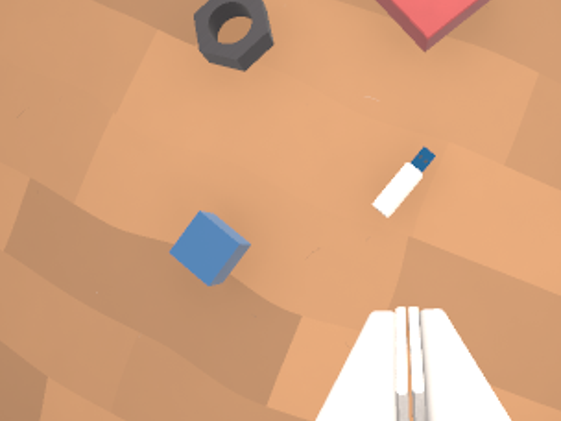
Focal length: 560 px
Q1. What depth would a depth sensor at the camera report for the plug at pixel 403,183?
A1. 27.4 cm

Q2. Please report the distance between the lens and the block at pixel 209,248.
A2. 27.5 cm

Q3. What is the Euclidean distance between the block at pixel 209,248 and the spot at 325,248?
A3. 6.1 cm

Q4. For this image, is the spot at 48,69 less than 40 cm away from the camera?
A4. yes

Q5. Looking at this photo, what's the depth of the nut at pixel 220,15?
A5. 29.9 cm

Q6. camera to the spot at 194,157 distance pls
A6. 30.7 cm

Q7. Where along the depth axis is the spot at 447,84, counting from the camera?
A7. 28.6 cm

Q8. What is the distance between the nut at pixel 220,15 and the plug at pixel 403,183, measured point to point?
A8. 13.8 cm

